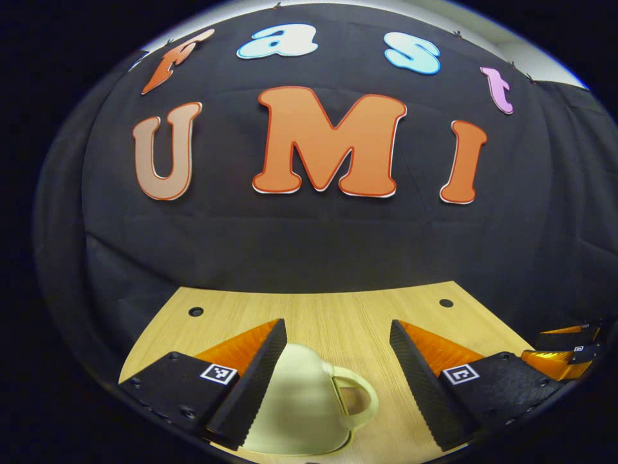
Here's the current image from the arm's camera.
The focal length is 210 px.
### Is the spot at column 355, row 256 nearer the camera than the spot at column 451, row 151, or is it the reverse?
the spot at column 451, row 151

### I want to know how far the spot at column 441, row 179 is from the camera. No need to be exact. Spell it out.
thirty-one centimetres

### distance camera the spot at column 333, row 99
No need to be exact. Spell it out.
thirty centimetres

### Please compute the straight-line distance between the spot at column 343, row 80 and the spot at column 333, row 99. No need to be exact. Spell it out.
five centimetres

